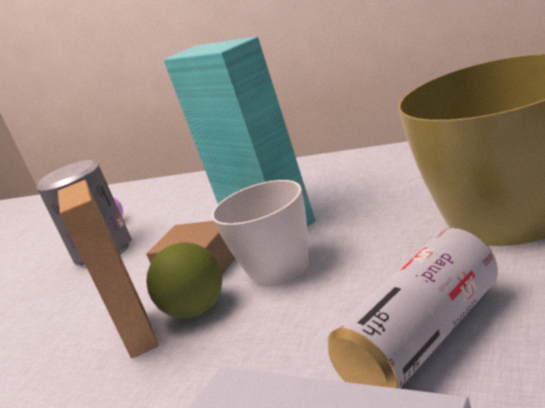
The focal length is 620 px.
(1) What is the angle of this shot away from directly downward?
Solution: 68 deg
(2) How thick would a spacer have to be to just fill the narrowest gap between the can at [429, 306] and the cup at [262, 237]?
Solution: 4.6 in
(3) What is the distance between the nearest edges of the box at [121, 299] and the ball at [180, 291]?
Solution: 0.4 in
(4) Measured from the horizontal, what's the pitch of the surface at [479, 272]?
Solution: 74 deg
